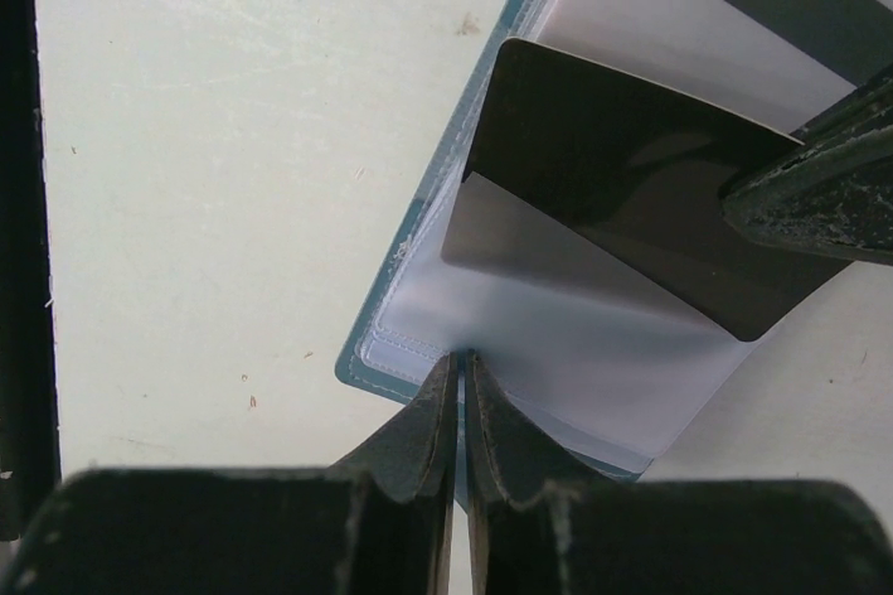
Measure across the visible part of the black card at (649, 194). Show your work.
True size ≈ 3.9 cm
Edge pixels: (614, 254), (704, 103)
Apparent size = √((704 − 614)² + (254 − 103)²) = 176 px
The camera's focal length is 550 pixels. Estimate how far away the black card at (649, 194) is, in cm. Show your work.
Depth = focal length × true size ÷ apparent size = 550 × 3.9 ÷ 176 = 12.2 cm
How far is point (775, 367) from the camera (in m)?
0.163
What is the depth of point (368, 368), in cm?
15.5
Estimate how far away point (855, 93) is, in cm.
9.7
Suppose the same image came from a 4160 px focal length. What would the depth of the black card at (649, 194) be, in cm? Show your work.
Depth = focal length × true size ÷ apparent size = 4160 × 3.9 ÷ 176 = 92.2 cm
